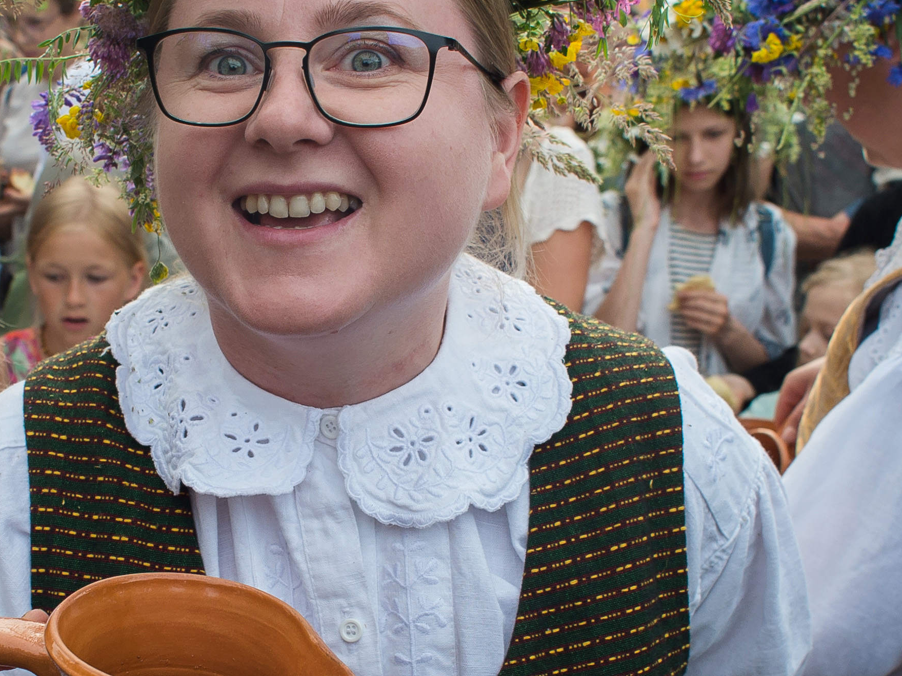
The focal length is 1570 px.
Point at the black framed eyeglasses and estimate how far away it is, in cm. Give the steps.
Position in the image: (327, 70)
Endpoints: (149, 76), (505, 73)
Apparent span = sqrt((505 - 149)**2 + (76 - 73)**2) = 356 px
Actual span ~ 16.0 cm
Distance = focal length * actual span / apparent span = 1570 * 16.0 / 356 = 70.6 cm
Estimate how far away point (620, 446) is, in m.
0.766
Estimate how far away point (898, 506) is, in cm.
98.3
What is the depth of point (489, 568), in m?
0.744
